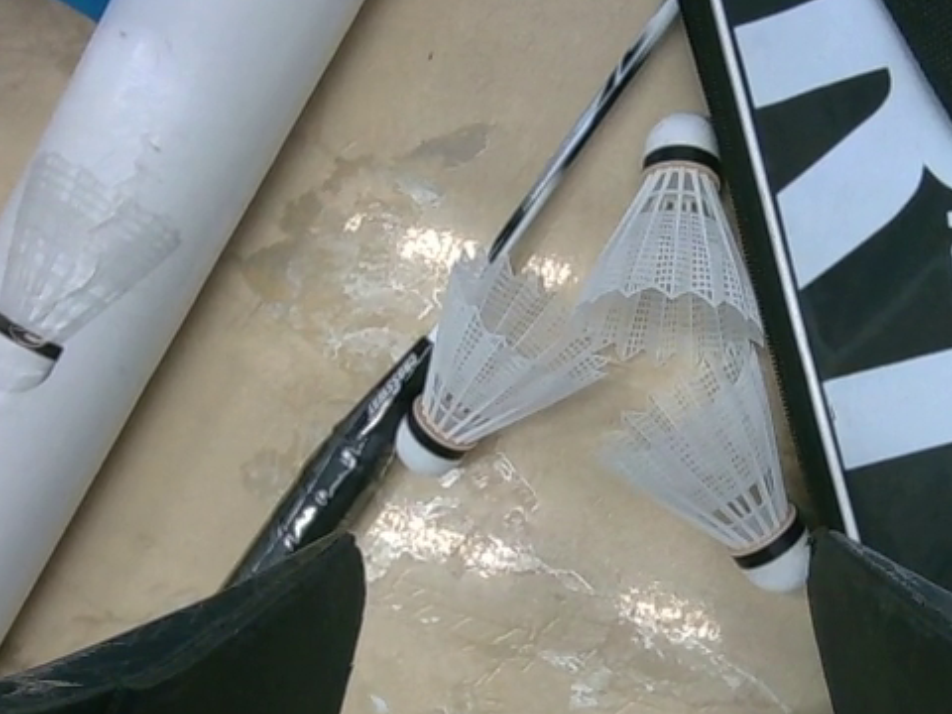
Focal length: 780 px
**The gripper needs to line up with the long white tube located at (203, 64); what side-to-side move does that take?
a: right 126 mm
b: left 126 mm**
b: left 126 mm

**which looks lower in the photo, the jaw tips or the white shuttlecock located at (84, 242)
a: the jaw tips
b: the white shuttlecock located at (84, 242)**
a: the jaw tips

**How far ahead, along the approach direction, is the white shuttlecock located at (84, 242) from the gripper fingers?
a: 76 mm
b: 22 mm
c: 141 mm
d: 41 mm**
c: 141 mm

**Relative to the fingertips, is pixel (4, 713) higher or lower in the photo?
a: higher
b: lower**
b: lower

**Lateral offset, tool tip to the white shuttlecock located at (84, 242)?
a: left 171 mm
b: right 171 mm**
a: left 171 mm

